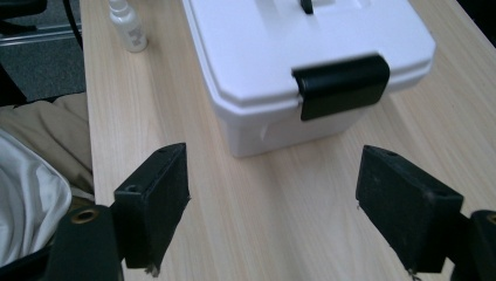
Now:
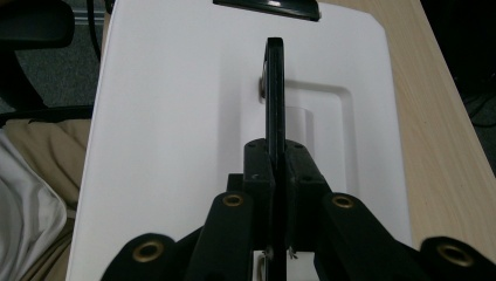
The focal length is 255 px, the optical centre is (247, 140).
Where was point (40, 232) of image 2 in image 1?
[44, 212]
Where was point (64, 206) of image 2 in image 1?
[67, 184]
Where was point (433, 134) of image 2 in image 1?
[443, 41]
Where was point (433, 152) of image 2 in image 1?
[448, 58]
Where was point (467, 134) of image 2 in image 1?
[478, 36]
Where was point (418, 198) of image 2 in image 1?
[445, 102]
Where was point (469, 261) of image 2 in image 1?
on the gripper
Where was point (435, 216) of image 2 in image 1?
[467, 116]
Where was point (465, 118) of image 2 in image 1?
[472, 23]
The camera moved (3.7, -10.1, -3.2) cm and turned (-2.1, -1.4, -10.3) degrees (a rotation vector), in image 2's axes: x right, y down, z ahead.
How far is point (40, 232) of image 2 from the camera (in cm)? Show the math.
Same point in image 1: (44, 212)
Lens distortion: small
With the camera's turn undone = (44, 212) rotated by (2.1, 1.4, 10.3) degrees = (47, 165)
Disparity in y = 165 - 232 = -67 px
Pixels from centre = 165 - 140 = 25 px
Depth = (focal length * move down - pixels from centre * move ahead) / disparity = (255 * (-10.1) - 25 * (-3.2)) / (-67) = (-2575.5 - (-80)) / (-67) = -2495.5 / (-67) = 37.2 cm
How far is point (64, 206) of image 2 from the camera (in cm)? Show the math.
Same point in image 1: (67, 184)
Lens distortion: small
With the camera's turn undone = (67, 184) rotated by (2.1, 1.4, 10.3) degrees = (73, 142)
Disparity in y = 142 - 206 = -64 px
Pixels from centre = 142 - 140 = 2 px
Depth = (focal length * move down - pixels from centre * move ahead) / disparity = (255 * (-10.1) - 2 * (-3.2)) / (-64) = (-2575.5 - (-6.4)) / (-64) = -2569.1 / (-64) = 40.1 cm
